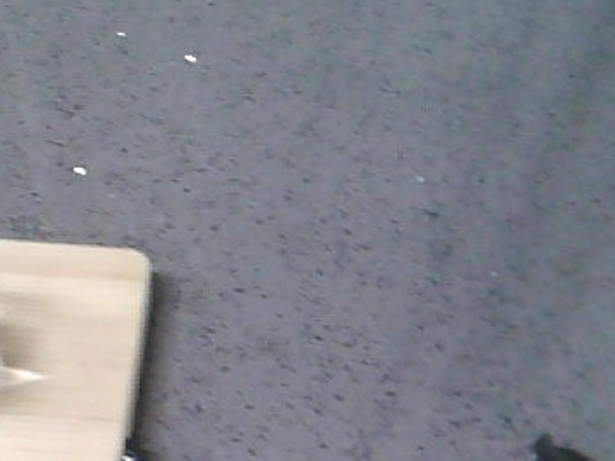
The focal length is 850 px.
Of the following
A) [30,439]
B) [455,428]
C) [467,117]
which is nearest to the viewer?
[30,439]

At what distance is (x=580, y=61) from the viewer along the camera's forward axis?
0.477m

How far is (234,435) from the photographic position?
29.0 centimetres

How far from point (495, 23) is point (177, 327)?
10.89 inches

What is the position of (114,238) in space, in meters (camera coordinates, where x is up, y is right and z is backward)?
(-0.003, -0.081, -0.352)

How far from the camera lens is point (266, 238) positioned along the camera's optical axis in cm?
36.0

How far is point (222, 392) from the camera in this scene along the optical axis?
11.92 inches

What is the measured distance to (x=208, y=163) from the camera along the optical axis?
39.2 centimetres

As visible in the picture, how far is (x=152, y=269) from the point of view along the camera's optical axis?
0.342 metres

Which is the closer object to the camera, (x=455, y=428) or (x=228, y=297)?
(x=455, y=428)

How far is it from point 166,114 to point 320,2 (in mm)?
134

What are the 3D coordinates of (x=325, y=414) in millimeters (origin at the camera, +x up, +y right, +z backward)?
(-65, 7, -301)

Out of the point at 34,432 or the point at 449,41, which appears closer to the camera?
the point at 34,432

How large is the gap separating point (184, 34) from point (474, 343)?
23.8 centimetres

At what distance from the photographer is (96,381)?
27.8 cm

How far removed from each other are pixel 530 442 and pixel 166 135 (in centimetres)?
21.1

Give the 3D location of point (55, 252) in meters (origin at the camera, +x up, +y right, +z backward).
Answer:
(-0.008, -0.096, -0.317)

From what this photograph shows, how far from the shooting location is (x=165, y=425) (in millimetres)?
290

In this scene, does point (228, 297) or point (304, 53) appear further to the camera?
point (304, 53)

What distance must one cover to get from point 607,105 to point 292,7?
0.174 m

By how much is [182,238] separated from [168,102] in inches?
3.73

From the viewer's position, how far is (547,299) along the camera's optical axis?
0.352 m

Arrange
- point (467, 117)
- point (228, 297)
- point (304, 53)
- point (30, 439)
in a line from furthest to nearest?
1. point (304, 53)
2. point (467, 117)
3. point (228, 297)
4. point (30, 439)
